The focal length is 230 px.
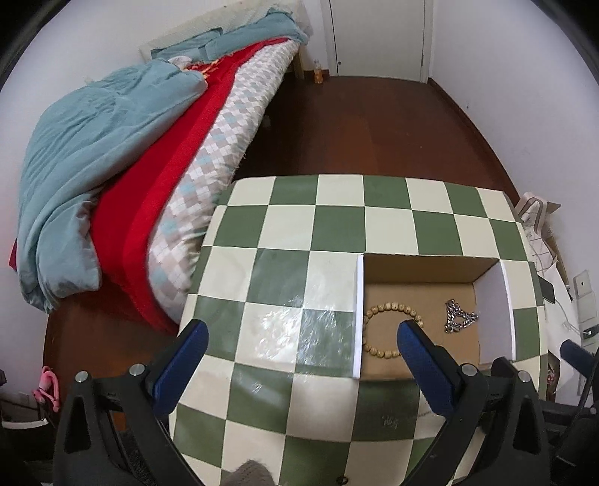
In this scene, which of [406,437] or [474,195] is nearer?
[406,437]

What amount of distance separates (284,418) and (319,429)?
4.3cm

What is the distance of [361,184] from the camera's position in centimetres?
35.7

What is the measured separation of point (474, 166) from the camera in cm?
93.6

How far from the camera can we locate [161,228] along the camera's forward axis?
34.2 cm

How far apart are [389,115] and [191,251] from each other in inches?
56.63

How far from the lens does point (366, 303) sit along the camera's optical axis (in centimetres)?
26.6

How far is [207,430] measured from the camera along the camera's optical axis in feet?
0.689

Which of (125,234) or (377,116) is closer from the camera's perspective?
(125,234)

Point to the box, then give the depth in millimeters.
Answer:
(359,318), 193 millimeters

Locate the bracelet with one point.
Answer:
(378, 329)

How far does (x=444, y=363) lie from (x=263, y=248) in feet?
0.931

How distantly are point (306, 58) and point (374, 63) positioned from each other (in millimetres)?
605

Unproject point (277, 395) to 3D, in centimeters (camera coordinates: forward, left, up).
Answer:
(22.9, 2.7, -16.5)

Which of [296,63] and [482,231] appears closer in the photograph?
[482,231]

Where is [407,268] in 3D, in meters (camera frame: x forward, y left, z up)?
(0.234, -0.118, -0.016)

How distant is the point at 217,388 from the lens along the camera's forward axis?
23.9 cm

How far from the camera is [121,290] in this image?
0.355 m

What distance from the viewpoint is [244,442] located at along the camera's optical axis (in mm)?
202

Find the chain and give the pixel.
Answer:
(459, 318)
